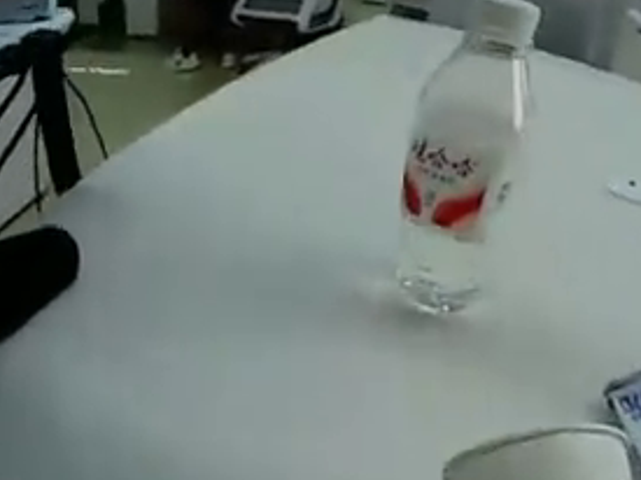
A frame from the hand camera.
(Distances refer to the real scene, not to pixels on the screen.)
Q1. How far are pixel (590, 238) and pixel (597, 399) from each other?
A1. As the crow flies, pixel (590, 238) to pixel (597, 399) is 16.7 centimetres.

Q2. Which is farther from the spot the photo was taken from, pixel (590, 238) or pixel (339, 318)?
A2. Looking at pixel (590, 238) and pixel (339, 318), the one further back is pixel (590, 238).

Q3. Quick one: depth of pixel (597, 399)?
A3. In this image, the depth of pixel (597, 399) is roughly 22.1 centimetres.

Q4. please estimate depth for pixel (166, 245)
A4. Pixel (166, 245) appears at a camera distance of 32.9 centimetres.

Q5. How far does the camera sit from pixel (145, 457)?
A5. From the viewpoint of this photo, pixel (145, 457) is 20.4 centimetres away.

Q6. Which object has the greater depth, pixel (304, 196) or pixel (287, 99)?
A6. Of the pair pixel (304, 196) and pixel (287, 99), the one farther out is pixel (287, 99).

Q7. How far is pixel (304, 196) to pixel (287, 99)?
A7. The segment joining pixel (304, 196) and pixel (287, 99) has a length of 21.0 centimetres.

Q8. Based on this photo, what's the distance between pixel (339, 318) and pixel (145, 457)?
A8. The straight-line distance between pixel (339, 318) and pixel (145, 457) is 13.1 centimetres.

